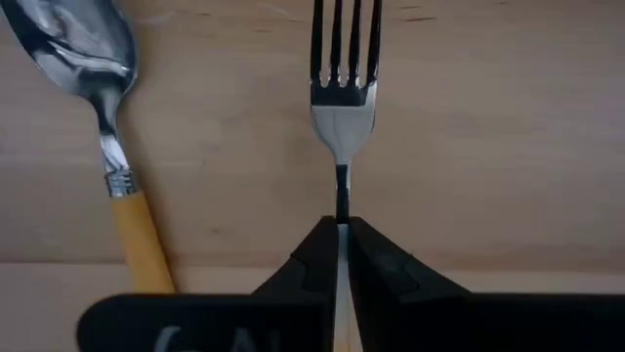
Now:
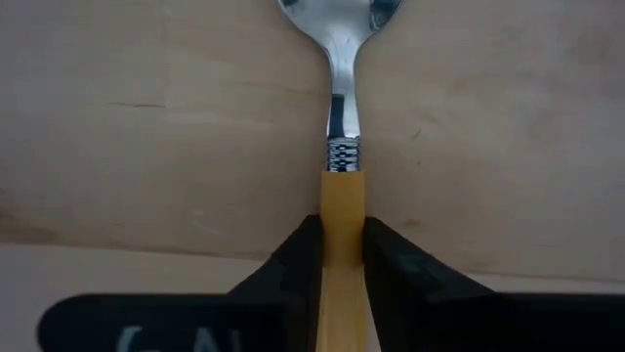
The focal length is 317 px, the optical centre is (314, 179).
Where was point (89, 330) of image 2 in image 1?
on the gripper
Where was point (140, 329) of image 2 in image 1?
on the gripper
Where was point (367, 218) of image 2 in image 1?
on the gripper
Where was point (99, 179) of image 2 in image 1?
out of view
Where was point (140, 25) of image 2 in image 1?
out of view
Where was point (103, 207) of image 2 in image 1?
out of view
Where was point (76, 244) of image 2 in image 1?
out of view
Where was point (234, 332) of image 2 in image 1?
on the gripper
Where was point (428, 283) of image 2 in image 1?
on the gripper
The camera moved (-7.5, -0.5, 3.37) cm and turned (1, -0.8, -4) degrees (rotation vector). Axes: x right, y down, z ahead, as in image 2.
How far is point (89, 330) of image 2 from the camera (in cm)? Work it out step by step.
Same point in image 1: it moves with the camera, so can't triangulate
Estimated depth ≈ 3.4 cm
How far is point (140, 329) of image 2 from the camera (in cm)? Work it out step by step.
Same point in image 1: it moves with the camera, so can't triangulate
Estimated depth ≈ 3.4 cm
